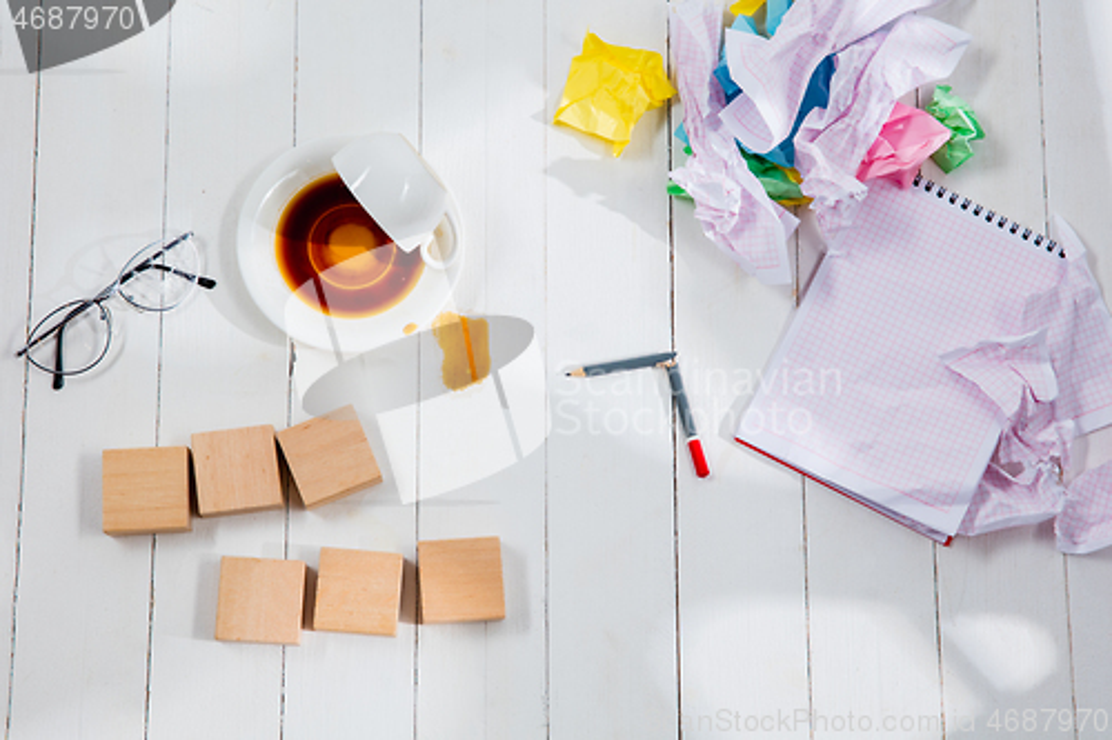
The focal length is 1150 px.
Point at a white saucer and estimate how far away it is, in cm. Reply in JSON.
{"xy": [299, 310], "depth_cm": 75.2}
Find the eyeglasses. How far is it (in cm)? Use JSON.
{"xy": [92, 316], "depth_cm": 77.5}
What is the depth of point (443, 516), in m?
0.77
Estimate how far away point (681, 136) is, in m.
0.78
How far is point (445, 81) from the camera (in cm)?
79.0
